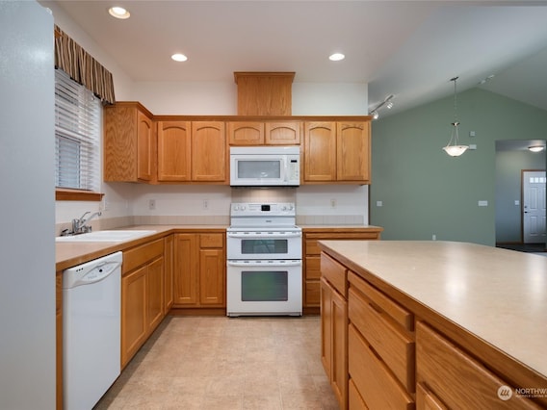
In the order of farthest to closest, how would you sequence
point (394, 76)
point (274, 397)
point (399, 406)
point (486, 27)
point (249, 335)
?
point (394, 76) → point (486, 27) → point (249, 335) → point (274, 397) → point (399, 406)

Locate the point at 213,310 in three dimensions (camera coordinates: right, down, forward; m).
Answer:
(-0.65, 1.13, 3.04)

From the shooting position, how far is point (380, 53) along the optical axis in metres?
2.96

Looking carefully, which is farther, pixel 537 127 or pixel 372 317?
pixel 537 127

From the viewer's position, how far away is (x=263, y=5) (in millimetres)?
2157

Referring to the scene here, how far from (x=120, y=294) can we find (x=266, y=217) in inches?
75.3

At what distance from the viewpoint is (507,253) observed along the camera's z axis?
55.9 inches

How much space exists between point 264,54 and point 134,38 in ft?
4.01

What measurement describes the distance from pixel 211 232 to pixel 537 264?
2504 mm

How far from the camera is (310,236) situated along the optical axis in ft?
10.1

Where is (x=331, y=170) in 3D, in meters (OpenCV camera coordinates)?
(0.67, -0.40, 3.39)

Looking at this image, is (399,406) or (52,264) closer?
(399,406)

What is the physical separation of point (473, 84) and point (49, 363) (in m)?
7.22

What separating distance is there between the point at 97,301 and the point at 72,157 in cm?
149

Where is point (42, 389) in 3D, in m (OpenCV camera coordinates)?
(-0.83, 0.66, 0.99)

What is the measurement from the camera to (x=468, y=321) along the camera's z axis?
2.04ft

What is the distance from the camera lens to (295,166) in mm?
3253

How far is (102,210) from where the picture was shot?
108 inches

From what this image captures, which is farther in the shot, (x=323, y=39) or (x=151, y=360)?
(x=323, y=39)

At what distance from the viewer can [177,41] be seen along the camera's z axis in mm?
2615

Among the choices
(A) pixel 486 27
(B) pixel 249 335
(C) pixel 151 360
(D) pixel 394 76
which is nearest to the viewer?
(C) pixel 151 360

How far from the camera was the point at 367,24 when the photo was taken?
247 cm

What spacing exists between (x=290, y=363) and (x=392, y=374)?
4.56ft
